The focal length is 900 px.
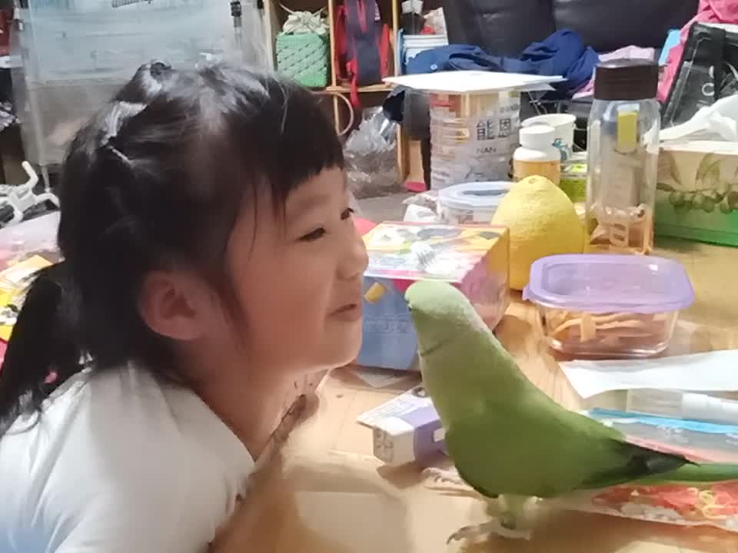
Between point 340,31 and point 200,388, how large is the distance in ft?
9.45

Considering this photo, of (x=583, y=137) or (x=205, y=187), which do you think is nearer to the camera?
(x=205, y=187)

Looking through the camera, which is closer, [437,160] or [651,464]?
[651,464]

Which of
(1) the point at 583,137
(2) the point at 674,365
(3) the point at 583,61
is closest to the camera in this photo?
(2) the point at 674,365

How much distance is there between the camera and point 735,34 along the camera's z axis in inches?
57.7

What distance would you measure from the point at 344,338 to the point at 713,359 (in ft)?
1.06

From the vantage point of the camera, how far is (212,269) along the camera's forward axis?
53cm

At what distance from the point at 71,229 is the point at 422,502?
0.27 metres

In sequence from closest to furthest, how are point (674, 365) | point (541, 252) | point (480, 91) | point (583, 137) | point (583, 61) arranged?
point (674, 365)
point (541, 252)
point (480, 91)
point (583, 137)
point (583, 61)

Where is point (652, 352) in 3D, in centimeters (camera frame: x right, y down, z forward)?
(23, 6, 74)

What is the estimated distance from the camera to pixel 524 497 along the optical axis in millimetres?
512

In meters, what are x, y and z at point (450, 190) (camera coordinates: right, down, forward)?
(0.09, -0.10, 1.05)

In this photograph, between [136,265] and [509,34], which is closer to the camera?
[136,265]

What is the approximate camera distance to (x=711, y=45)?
1.47 meters

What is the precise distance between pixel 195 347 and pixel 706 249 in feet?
2.15

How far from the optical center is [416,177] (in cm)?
336

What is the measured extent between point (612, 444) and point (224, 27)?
3.12m

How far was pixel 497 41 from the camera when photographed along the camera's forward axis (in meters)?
2.72

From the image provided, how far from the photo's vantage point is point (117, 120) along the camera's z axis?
0.54 m

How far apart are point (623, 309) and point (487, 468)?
28 centimetres

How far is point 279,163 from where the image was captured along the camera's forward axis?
543 mm

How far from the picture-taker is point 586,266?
32.7 inches

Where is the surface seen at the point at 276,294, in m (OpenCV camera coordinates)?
(-0.06, 0.01, 0.54)
